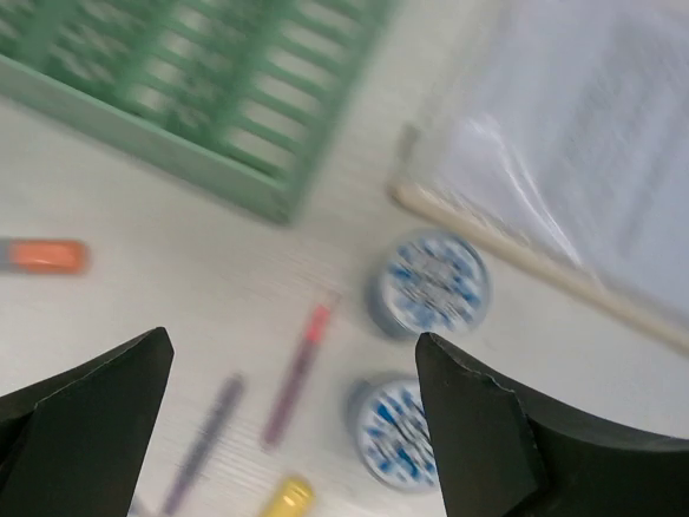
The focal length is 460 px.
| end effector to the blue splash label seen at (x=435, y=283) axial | 9.0 cm |
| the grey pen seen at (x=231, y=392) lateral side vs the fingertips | Left |
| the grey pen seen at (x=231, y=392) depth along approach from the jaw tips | 6.9 cm |
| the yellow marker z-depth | 30.8 cm |
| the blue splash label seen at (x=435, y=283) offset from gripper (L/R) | Right 7.7 cm |
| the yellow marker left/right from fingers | Left 0.7 cm |
